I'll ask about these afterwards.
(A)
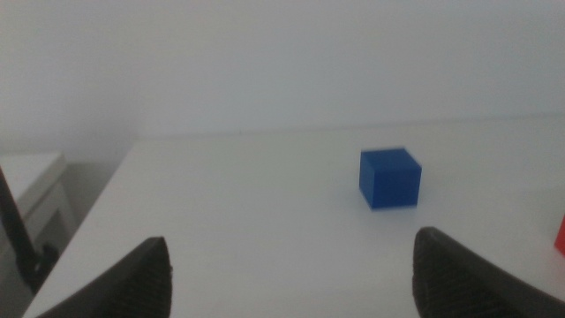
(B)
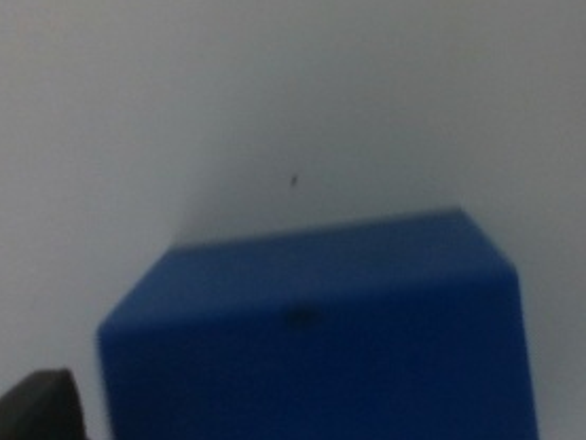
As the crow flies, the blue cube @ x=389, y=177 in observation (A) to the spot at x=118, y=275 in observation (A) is 14.3 inches.
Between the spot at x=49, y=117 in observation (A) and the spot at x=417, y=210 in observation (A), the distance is 21.1 inches.
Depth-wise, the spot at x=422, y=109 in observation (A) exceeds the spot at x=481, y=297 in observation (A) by 21.9 inches.
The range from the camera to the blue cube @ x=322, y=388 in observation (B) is 5.2 inches.
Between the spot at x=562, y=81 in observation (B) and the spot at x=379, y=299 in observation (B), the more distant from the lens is the spot at x=562, y=81 in observation (B).
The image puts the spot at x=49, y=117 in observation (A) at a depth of 23.7 inches.
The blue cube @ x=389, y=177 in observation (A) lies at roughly 16.7 inches from the camera.
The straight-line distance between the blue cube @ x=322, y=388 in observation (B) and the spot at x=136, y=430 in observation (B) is 1.0 inches.
